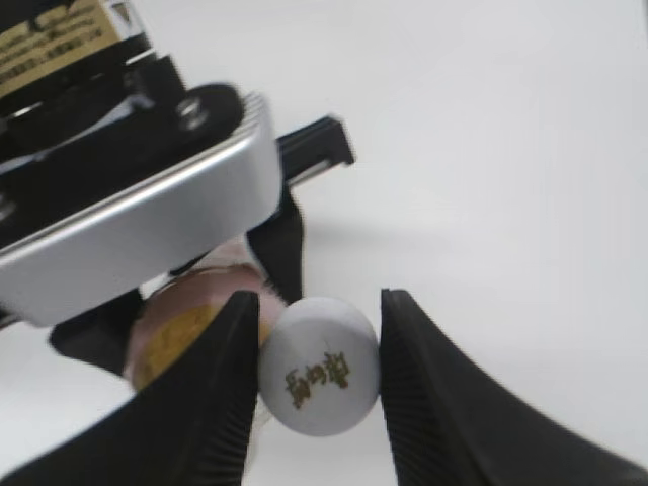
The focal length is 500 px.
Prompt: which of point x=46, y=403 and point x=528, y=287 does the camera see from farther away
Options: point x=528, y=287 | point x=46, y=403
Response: point x=528, y=287

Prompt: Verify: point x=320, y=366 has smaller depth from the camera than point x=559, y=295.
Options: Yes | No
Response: Yes

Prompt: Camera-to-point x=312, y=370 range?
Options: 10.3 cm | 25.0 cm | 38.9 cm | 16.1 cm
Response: 10.3 cm

